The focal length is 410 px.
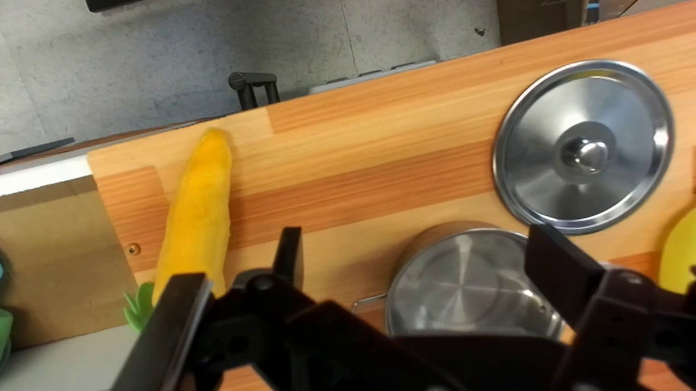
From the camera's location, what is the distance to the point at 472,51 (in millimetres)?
772

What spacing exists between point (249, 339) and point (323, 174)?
0.14 m

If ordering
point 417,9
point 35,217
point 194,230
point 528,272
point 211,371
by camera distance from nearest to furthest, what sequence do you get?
1. point 211,371
2. point 528,272
3. point 194,230
4. point 35,217
5. point 417,9

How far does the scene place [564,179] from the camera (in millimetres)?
237

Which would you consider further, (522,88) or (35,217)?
(35,217)

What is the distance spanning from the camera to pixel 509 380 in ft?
0.28

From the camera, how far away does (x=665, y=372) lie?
278 millimetres

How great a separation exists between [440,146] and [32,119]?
86.2 centimetres

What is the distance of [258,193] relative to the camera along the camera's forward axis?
0.785 ft

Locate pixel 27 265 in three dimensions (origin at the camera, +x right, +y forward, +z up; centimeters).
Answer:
(-26.9, 34.5, -5.9)

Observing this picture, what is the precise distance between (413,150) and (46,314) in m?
0.36

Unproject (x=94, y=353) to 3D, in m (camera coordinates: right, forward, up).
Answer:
(-0.211, 0.342, -0.132)

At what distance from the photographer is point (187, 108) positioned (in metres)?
0.78

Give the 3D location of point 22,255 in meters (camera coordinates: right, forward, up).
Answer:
(-0.270, 0.341, -0.050)

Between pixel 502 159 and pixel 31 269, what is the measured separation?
1.249 ft

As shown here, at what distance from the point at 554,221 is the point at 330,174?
0.14 meters

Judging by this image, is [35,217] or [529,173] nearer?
[529,173]

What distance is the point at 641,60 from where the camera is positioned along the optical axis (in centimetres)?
22.2

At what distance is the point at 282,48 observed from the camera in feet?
2.49

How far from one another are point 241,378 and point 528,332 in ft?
0.61

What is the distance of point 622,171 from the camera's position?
0.24 m

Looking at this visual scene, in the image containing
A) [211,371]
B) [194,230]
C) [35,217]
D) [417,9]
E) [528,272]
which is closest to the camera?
[211,371]

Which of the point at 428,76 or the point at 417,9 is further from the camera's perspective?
the point at 417,9
